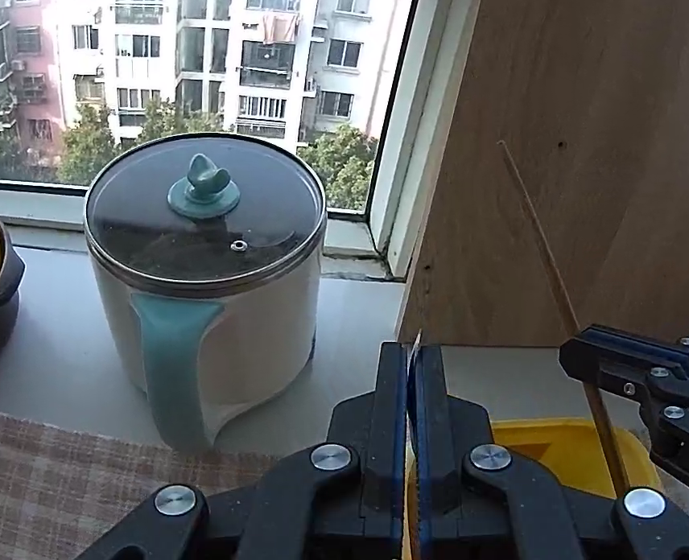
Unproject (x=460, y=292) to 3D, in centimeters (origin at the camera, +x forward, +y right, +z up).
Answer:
(41.8, 9.9, -1.1)

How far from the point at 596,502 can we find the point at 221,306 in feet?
0.752

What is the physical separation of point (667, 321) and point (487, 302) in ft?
0.744

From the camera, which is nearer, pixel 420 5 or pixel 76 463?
pixel 76 463

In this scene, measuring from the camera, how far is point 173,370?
255 mm

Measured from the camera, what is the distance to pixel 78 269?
0.451m

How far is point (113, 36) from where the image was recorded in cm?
38.2

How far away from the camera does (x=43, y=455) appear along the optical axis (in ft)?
1.019

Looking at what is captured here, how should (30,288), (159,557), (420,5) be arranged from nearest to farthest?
(159,557) → (420,5) → (30,288)

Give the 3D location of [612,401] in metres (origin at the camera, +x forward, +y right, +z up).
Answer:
(0.421, 0.255, -0.124)

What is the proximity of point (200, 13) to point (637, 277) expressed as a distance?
473mm

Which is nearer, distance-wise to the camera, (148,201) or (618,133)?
(148,201)

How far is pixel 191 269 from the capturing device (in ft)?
0.890

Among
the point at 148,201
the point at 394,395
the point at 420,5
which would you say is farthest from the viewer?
the point at 420,5

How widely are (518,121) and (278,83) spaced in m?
0.222

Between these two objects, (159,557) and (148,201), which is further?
(148,201)

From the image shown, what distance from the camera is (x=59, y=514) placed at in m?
0.283

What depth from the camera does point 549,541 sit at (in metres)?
0.060

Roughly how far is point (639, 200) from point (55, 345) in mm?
526

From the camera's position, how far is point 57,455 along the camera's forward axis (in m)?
0.314

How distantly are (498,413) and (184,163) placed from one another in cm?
32.5

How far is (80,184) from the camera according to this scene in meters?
0.491

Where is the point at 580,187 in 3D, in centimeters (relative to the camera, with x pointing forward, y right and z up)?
(35.9, 18.8, 7.3)
